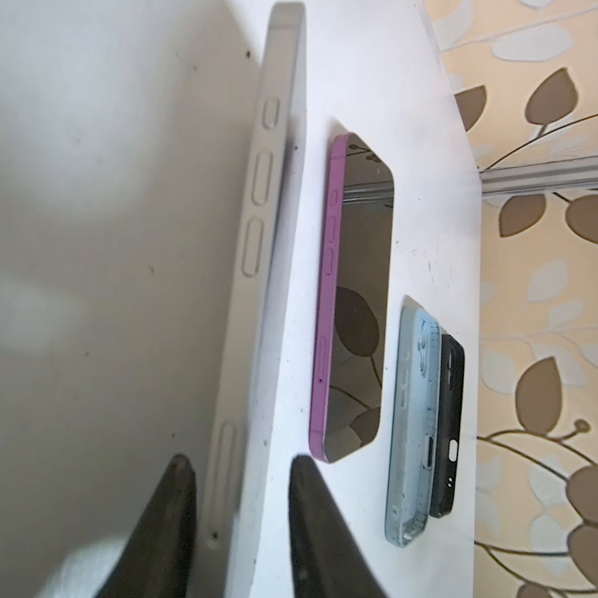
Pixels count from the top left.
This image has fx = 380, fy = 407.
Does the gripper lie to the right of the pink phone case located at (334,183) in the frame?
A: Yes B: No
B
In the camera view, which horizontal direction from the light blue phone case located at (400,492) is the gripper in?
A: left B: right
A
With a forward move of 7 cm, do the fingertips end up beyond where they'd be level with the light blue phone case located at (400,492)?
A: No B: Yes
A
